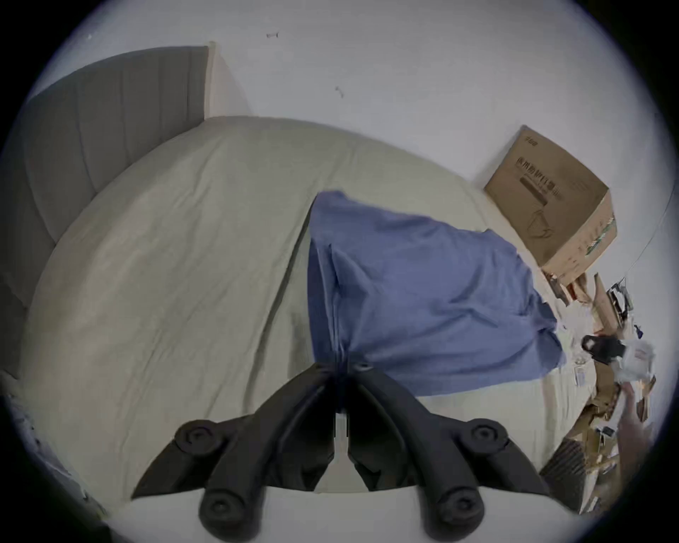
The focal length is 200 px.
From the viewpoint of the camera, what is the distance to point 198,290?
0.685 ft

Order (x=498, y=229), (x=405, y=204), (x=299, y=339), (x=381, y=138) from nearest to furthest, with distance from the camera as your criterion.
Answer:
(x=299, y=339)
(x=405, y=204)
(x=498, y=229)
(x=381, y=138)

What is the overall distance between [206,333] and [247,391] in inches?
3.04

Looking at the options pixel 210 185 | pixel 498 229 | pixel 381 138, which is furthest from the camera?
pixel 381 138

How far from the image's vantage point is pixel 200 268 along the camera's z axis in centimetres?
22.7

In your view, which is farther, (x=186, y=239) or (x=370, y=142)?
(x=370, y=142)

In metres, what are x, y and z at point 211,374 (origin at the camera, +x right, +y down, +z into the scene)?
(-0.131, 0.105, 0.161)

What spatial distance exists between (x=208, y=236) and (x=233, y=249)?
0.05 metres

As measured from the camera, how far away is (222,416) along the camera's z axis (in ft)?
0.46

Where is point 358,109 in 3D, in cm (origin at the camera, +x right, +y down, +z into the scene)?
(8.1, -70.0, 67.3)

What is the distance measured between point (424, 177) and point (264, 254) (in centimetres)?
68.1

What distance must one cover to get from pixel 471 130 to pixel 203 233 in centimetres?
114.6

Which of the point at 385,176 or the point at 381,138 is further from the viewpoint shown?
the point at 381,138

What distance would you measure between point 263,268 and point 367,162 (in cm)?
55.9

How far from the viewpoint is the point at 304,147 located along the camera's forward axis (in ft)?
1.91

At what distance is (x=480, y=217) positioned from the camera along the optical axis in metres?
0.60

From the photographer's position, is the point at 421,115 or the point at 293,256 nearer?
the point at 293,256

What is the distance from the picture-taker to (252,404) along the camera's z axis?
0.513ft

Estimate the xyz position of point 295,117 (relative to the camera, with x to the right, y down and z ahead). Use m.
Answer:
(-0.196, -0.681, 0.696)

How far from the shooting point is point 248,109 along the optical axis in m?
0.64

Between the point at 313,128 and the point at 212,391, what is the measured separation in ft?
3.15

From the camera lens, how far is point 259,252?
0.27m

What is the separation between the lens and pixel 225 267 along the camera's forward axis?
0.787ft
